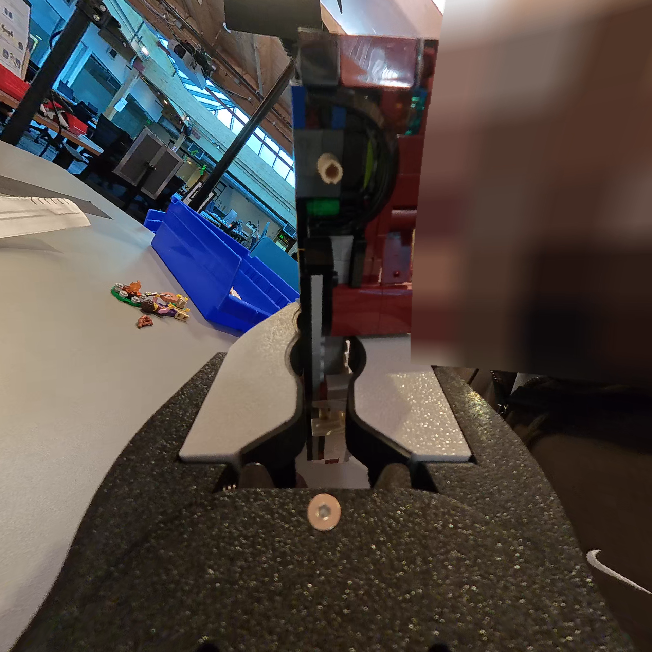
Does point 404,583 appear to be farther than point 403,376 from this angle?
No

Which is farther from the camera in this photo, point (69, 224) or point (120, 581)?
point (69, 224)

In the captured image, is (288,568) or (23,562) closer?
(288,568)

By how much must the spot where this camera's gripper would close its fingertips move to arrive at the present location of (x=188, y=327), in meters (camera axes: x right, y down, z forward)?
(-0.168, 0.012, 0.190)

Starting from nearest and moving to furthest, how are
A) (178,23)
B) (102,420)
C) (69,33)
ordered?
(102,420), (69,33), (178,23)

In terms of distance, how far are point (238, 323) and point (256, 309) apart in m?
0.035

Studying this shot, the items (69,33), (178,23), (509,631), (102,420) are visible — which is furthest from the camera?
(178,23)

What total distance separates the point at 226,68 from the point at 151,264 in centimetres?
656.3

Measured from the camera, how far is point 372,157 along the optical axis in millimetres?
72

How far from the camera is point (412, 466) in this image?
0.205 feet

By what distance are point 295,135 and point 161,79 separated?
23.421 feet

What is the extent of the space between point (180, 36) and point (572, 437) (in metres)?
7.063

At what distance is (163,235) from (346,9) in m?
2.368

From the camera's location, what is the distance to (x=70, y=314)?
0.699ft

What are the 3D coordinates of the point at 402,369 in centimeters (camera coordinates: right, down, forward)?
(2.4, 1.4, 8.7)

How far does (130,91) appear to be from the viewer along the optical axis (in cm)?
489.8

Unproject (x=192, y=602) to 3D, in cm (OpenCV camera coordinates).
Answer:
(-1.9, 4.0, 4.0)

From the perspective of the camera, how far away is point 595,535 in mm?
175

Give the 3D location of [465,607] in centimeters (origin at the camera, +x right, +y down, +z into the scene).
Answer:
(2.0, 4.0, 3.9)

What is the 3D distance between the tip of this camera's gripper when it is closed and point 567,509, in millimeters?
222

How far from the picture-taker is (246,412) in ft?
0.240

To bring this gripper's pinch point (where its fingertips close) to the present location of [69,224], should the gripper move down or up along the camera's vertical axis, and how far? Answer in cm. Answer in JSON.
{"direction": "up", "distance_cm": 9.0}

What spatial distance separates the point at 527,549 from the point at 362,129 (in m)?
0.095

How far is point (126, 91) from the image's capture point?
15.917ft

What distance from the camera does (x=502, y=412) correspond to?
9.50 inches

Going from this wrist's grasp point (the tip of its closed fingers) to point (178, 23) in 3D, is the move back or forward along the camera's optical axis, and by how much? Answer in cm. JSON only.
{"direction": "forward", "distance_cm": 432.7}

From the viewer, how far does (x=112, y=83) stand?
4.771m
